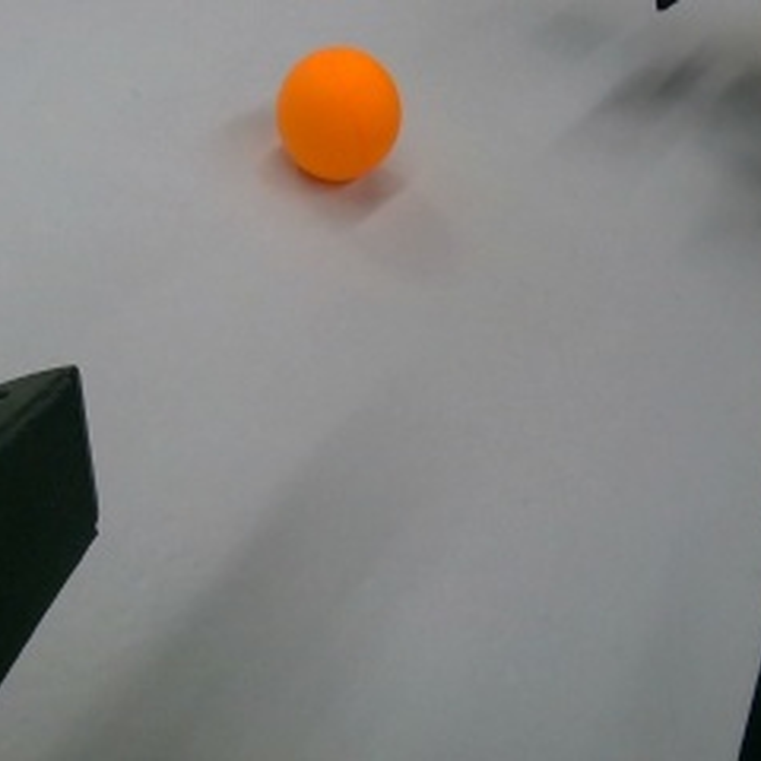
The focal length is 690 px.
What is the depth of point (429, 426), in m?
0.187
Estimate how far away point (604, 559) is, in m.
0.177
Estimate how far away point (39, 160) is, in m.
0.208
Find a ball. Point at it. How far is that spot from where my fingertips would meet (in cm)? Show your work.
Where the fingertips would meet: at (420, 393), depth ~ 11.2 cm
Ball: at (340, 109), depth ~ 20.6 cm
Forward = object depth - fingertip depth = 20.6 - 11.2 = 9.4 cm
Right of the fingertips ~ -1.5 cm
Down from the fingertips ~ -8.3 cm
Total distance = sqrt(forward**2 + right**2 + down**2) = sqrt(9.4**2 + (-1.5)**2 + (-8.3)**2) = 12.6 cm
